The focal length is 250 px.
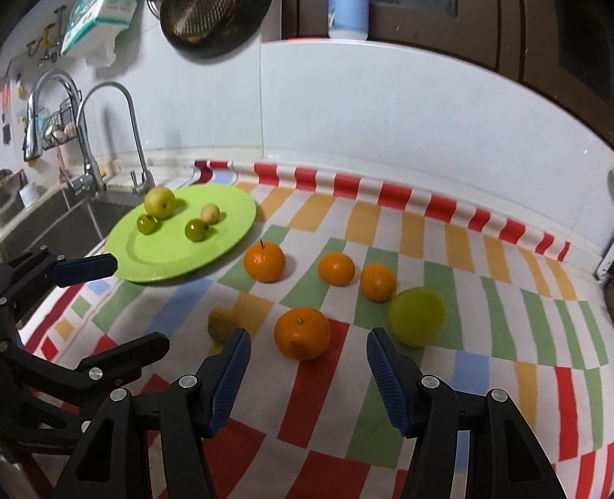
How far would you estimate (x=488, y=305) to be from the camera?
22.0 cm

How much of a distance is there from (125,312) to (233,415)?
0.514 ft

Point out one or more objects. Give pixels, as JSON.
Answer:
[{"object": "sink basin", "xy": [59, 220]}]

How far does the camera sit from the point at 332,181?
0.374 meters

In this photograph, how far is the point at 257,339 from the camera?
0.195m

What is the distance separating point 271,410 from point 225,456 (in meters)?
0.049

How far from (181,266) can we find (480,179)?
41.9 centimetres

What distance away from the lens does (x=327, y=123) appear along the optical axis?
348mm

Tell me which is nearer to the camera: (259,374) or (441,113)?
(259,374)

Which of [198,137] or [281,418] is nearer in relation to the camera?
[281,418]

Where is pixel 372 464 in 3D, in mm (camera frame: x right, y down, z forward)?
(43, 139, 116)

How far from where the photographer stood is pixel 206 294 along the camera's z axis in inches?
9.09

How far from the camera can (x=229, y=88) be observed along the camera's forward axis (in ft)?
1.155

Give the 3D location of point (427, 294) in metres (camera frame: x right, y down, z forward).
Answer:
(0.093, 0.033, 0.176)

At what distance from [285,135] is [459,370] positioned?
394 mm

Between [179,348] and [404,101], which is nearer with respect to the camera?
[179,348]

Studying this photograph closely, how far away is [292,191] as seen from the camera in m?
0.401

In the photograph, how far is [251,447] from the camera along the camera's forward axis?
0.414ft
